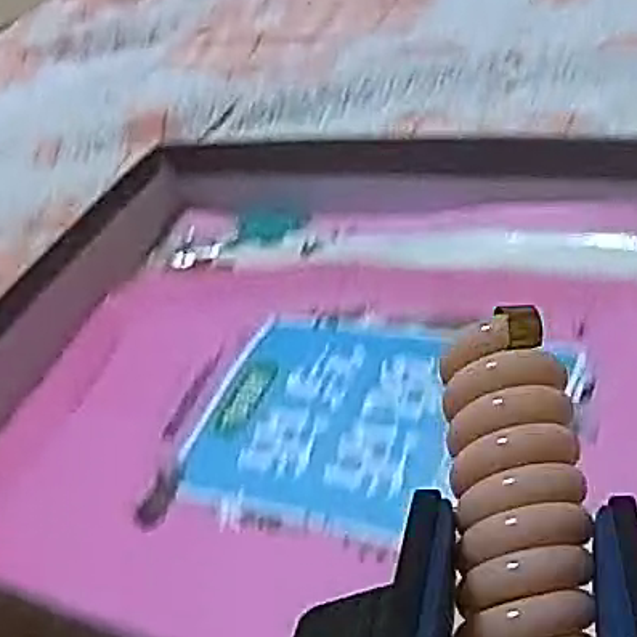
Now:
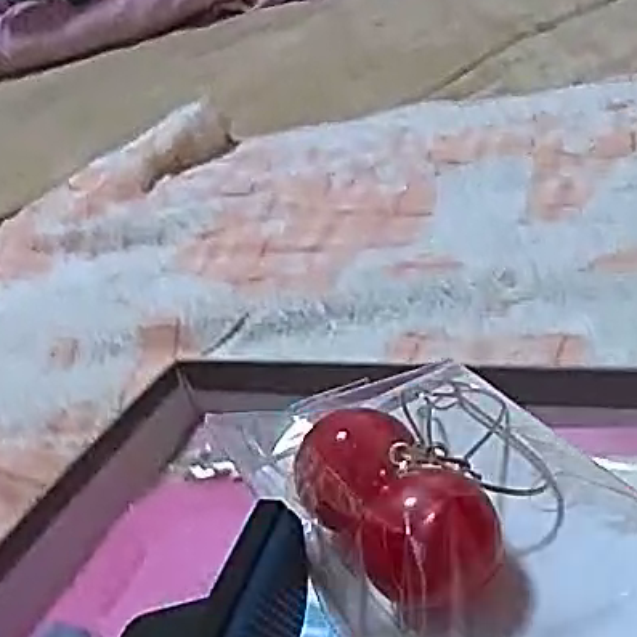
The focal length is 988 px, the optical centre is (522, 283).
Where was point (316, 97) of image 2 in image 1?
out of view
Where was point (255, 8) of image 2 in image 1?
out of view
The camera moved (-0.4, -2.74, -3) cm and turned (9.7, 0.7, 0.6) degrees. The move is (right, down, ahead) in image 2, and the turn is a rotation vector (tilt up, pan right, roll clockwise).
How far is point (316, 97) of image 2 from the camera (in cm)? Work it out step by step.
Same point in image 1: out of view, so can't triangulate
Estimated depth ~ 98.9 cm
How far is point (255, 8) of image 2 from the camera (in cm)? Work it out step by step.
Same point in image 1: out of view, so can't triangulate
Estimated depth ~ 152.7 cm
